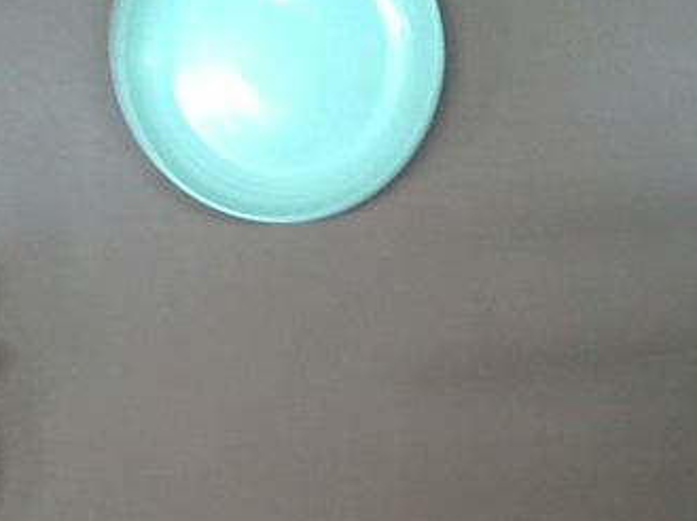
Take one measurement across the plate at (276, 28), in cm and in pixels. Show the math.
Physical size ≈ 20.0 cm
Opposite edges: (111, 47), (443, 47)
Size in the image = 443 − 111 = 332 px
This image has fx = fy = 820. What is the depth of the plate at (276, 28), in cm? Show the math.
Depth = focal length × physical size / size in the image = 820 × 20.0 / 332 = 49.4 cm
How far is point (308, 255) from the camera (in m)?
0.55
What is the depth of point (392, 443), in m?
0.58
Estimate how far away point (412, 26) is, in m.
0.50
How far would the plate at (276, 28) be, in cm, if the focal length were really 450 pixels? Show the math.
Depth = focal length × physical size / size in the image = 450 × 20.0 / 332 = 27.1 cm
